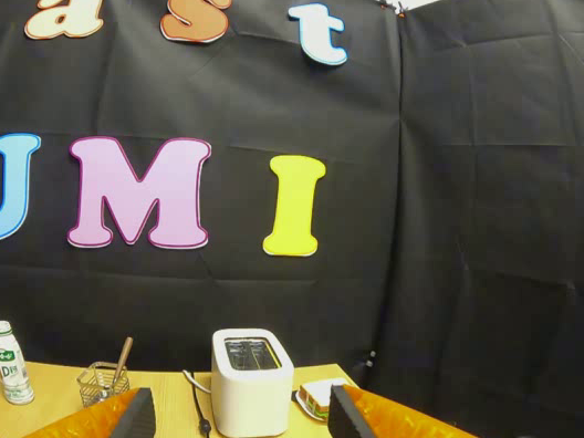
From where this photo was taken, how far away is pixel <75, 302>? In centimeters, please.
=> Around 81.3 centimeters.
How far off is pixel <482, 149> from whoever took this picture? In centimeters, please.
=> Around 95.5 centimeters.
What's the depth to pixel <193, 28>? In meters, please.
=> Around 0.934 meters.
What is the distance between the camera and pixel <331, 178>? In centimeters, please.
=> Around 110.1 centimeters.
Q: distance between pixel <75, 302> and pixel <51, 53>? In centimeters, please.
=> Around 84.5 centimeters.
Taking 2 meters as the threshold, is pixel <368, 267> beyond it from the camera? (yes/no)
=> No.
